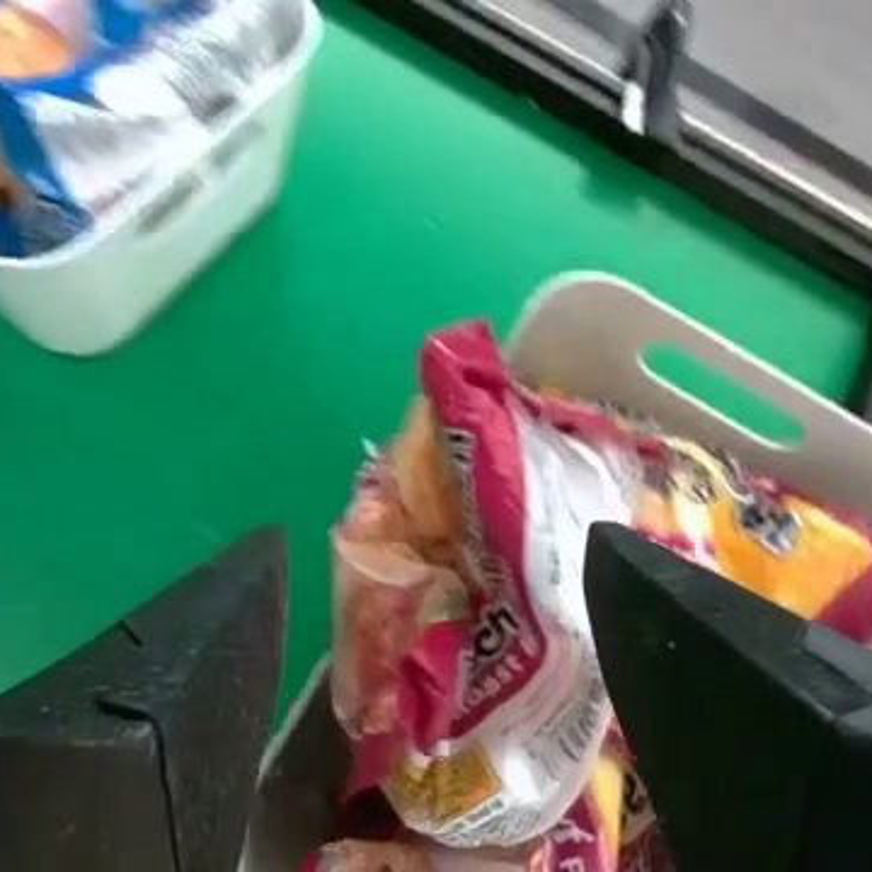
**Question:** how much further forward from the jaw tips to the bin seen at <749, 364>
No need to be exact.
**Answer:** 0.13 m

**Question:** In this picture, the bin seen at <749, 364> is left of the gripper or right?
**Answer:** Right

